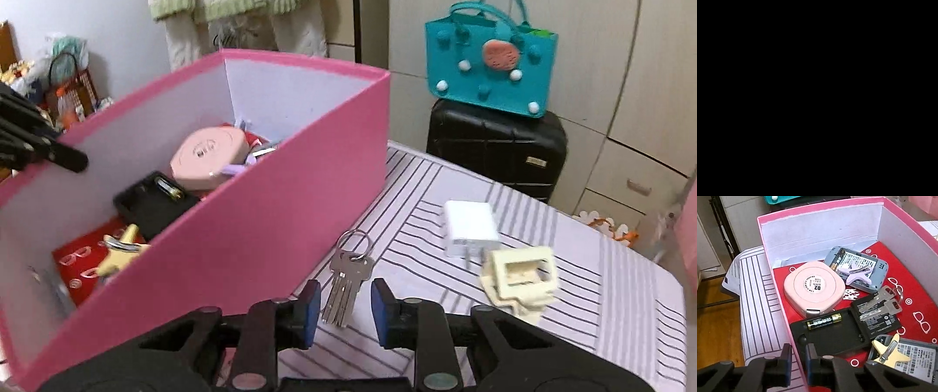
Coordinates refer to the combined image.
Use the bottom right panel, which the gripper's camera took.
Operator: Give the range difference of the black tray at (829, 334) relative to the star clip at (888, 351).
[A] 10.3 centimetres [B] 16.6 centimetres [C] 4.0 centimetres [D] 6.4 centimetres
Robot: [C] 4.0 centimetres
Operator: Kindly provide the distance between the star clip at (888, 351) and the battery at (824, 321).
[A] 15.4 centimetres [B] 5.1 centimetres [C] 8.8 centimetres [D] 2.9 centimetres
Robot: [C] 8.8 centimetres
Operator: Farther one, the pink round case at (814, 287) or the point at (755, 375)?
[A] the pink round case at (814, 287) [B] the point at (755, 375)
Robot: [A] the pink round case at (814, 287)
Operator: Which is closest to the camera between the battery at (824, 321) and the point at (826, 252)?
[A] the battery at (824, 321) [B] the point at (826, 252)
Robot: [A] the battery at (824, 321)
